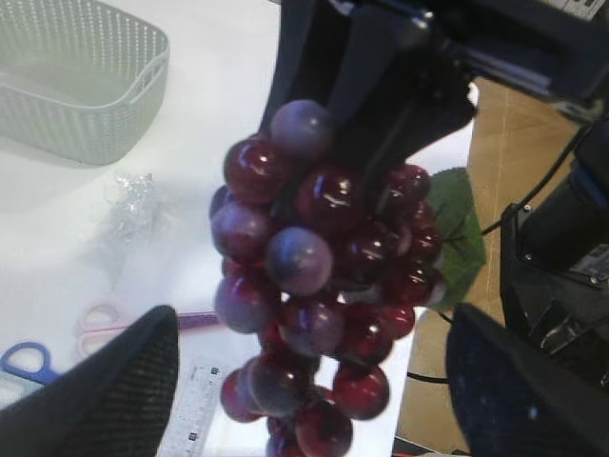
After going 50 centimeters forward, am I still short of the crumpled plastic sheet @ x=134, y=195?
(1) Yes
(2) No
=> 2
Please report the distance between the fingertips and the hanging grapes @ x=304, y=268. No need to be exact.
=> 2 centimeters
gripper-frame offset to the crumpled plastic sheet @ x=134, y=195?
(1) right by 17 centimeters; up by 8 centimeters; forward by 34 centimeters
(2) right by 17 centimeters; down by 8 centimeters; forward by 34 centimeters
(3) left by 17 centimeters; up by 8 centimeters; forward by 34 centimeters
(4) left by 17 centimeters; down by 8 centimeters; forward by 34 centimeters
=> 4
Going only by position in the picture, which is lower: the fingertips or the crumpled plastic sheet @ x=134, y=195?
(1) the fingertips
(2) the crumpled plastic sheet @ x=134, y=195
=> 1
